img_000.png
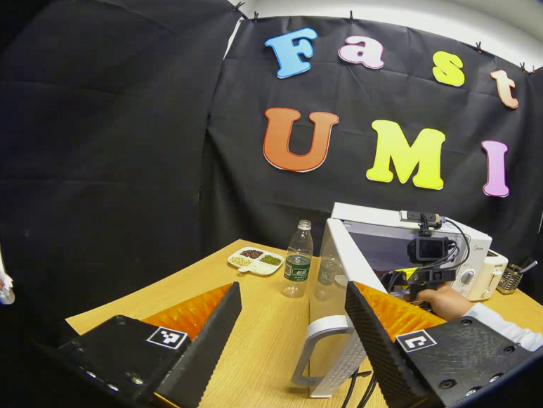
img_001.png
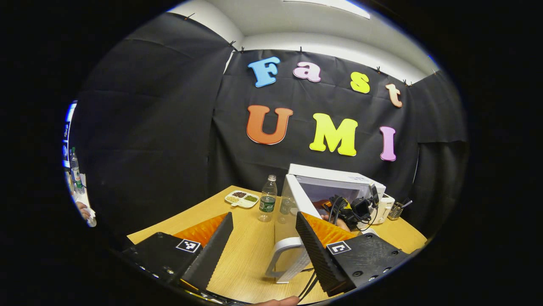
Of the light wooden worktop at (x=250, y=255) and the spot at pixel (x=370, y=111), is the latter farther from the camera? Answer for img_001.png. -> yes
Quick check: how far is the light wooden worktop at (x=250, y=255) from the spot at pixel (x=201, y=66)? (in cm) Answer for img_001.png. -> 112.5 centimeters
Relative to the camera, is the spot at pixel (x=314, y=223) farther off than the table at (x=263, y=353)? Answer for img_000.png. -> yes
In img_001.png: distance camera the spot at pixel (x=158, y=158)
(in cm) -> 55.2 centimeters
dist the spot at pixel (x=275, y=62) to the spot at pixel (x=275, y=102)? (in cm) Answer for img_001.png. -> 45.2 centimeters
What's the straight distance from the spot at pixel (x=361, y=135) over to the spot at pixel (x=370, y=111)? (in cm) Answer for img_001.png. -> 25.3 centimeters
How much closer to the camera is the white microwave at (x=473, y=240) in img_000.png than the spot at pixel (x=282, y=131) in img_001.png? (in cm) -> 53.6 centimeters
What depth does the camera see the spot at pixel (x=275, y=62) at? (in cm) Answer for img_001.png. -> 86.5 centimeters
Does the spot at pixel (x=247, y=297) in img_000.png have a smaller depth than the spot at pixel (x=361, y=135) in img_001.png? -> yes
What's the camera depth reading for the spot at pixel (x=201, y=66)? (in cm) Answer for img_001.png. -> 62.7 centimeters
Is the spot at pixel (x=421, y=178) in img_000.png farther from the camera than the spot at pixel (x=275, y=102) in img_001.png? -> no
